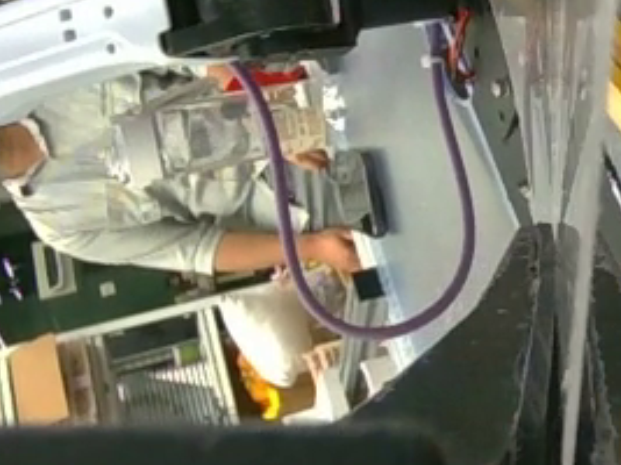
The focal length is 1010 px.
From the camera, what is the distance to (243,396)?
3.81 meters

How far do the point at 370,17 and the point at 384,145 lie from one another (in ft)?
1.02

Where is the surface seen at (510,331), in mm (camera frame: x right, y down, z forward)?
(19, 10, 98)

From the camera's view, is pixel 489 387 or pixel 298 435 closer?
pixel 298 435

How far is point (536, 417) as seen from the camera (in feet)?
0.26

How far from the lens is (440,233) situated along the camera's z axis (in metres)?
0.70

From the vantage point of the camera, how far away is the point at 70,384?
3.71 m

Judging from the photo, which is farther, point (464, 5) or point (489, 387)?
point (464, 5)

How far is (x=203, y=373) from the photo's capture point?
4.02 meters

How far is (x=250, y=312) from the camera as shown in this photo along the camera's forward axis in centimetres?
331.6

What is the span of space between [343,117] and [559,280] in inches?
33.72

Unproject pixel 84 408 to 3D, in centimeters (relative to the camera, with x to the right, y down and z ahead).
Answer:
(-71.0, 57.2, 370.8)

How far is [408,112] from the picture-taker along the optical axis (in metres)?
0.72

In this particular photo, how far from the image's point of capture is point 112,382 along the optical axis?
3.96 m

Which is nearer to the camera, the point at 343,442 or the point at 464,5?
the point at 343,442

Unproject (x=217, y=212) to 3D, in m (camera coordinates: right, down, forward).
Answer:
(-0.186, -0.046, 2.291)

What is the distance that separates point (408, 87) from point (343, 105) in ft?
0.81

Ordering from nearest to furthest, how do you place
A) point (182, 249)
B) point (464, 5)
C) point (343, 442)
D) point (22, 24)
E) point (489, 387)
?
point (343, 442), point (489, 387), point (464, 5), point (22, 24), point (182, 249)

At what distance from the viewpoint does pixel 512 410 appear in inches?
3.12

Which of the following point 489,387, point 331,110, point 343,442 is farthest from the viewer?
point 331,110

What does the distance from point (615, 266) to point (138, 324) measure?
3.78 metres

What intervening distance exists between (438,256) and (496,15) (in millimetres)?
263
